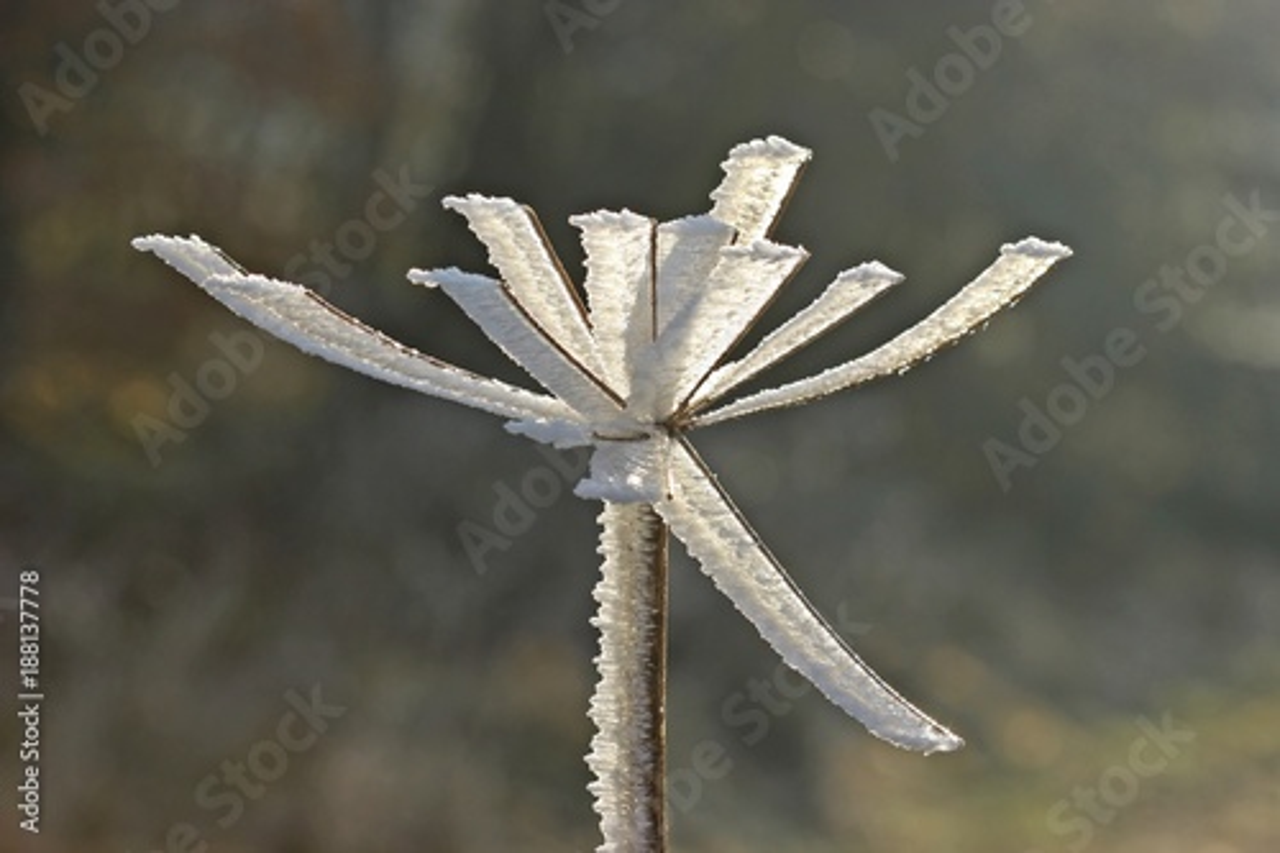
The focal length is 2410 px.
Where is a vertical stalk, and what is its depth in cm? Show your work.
Pixel: (631, 682)
Endpoints: (628, 851), (633, 505)
Size in pixels = √((633 - 628)² + (851 - 505)²) = 346 px
Physical size ≈ 2.3 cm
Depth = focal length · physical size / size in pixels = 2410 · 2.3 / 346 = 16.0 cm
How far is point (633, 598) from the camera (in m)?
0.160
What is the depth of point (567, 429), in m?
0.162
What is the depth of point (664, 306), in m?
0.155
